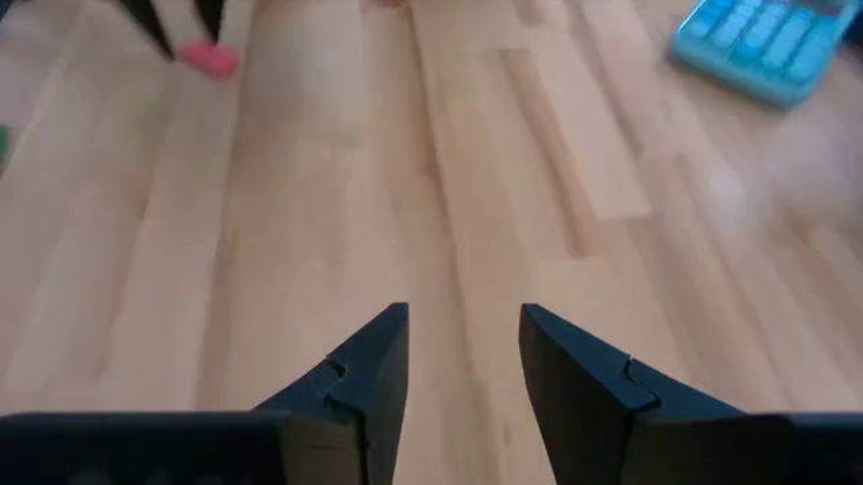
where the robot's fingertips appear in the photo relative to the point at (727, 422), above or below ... above
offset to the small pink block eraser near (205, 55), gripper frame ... left by 18.3 cm; up by 7.5 cm; forward by 26.8 cm
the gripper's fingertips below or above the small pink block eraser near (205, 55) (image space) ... below
